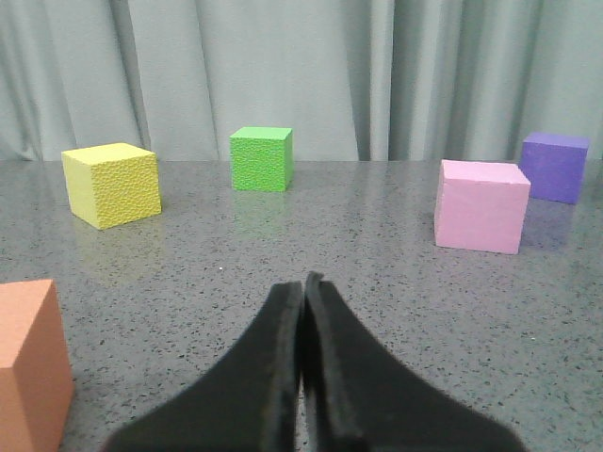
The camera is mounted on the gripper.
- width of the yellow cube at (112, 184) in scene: 3.3 in.
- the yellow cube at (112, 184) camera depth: 15.9 in.
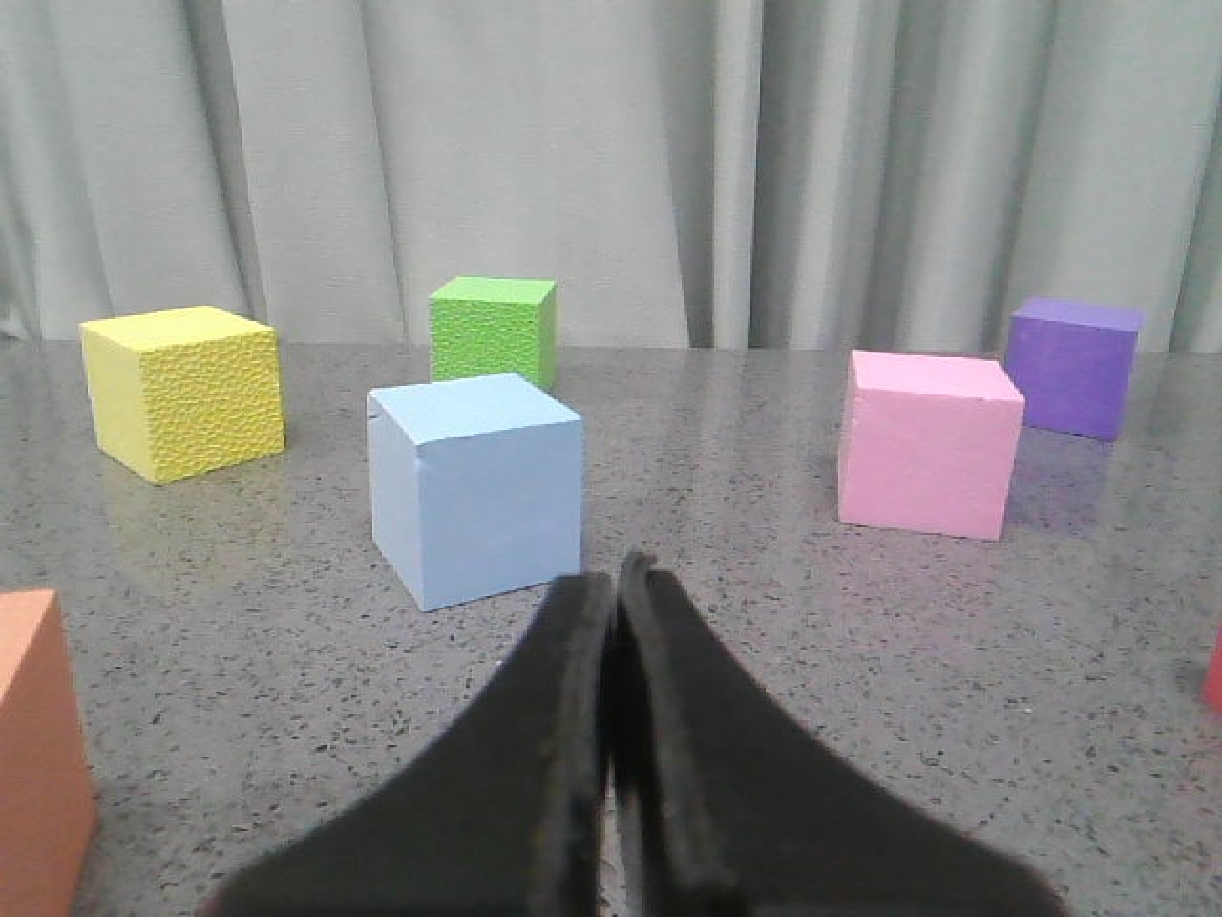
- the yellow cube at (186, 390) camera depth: 15.8 in.
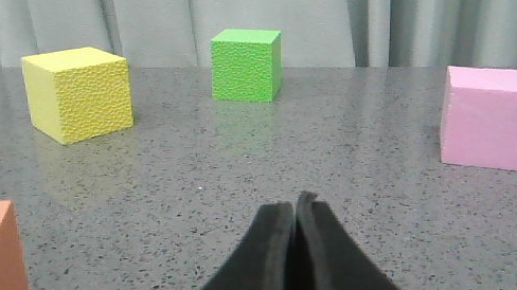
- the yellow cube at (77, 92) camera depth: 15.9 in.
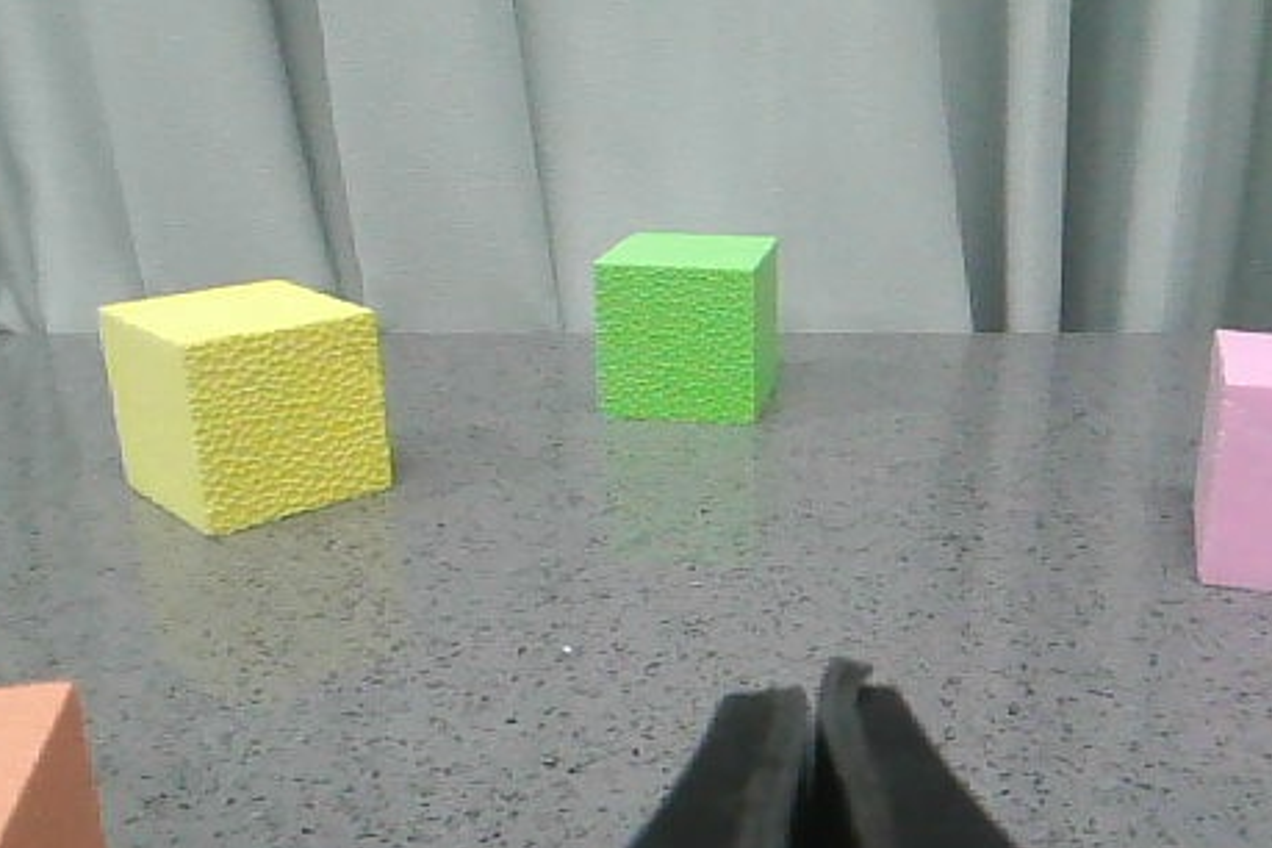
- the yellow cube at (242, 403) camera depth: 15.9 in.
